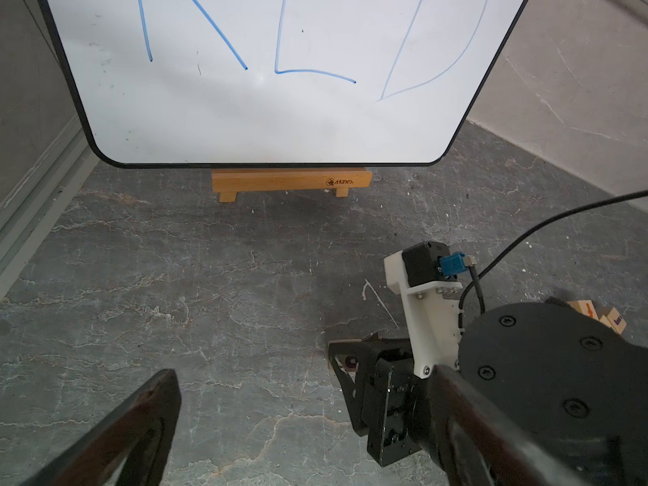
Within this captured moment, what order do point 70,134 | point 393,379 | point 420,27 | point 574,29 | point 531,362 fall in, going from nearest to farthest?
1. point 531,362
2. point 393,379
3. point 420,27
4. point 70,134
5. point 574,29

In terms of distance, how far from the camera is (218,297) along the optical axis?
0.290 m

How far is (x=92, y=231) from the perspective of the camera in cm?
26.5

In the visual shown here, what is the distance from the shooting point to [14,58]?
0.798ft

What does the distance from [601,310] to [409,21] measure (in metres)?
0.551

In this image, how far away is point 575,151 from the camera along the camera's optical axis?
0.595 m

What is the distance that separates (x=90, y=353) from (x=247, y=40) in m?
0.295

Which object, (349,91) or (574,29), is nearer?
(349,91)

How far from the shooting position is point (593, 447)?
99 millimetres

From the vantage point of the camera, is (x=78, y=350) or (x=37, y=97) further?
(x=37, y=97)

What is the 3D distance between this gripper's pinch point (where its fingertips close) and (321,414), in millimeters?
230

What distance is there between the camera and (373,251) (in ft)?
1.244

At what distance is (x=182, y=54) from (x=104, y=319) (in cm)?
23.7

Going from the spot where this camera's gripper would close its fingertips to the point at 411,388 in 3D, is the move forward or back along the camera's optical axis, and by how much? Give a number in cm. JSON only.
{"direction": "forward", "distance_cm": 10.6}

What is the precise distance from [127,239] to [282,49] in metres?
0.237

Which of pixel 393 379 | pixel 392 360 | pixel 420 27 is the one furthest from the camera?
pixel 420 27

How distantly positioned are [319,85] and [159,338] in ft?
0.926

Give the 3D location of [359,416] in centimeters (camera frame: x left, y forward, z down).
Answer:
(-2.7, 22.2, 12.8)

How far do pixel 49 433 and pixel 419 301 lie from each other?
318mm

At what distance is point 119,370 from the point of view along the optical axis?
24.1 centimetres

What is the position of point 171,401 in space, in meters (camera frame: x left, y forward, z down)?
(0.052, 0.091, 0.050)

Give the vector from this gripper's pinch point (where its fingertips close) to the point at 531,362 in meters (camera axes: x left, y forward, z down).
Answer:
(-0.093, 0.024, -0.001)

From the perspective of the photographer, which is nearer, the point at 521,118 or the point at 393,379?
the point at 393,379

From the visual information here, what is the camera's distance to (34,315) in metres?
0.229

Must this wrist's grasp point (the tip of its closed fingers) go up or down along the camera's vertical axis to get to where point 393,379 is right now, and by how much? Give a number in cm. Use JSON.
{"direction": "down", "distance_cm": 4.1}

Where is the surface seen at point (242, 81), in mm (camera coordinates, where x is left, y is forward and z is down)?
(74, 236, -138)

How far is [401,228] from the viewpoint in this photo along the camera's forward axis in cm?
40.9
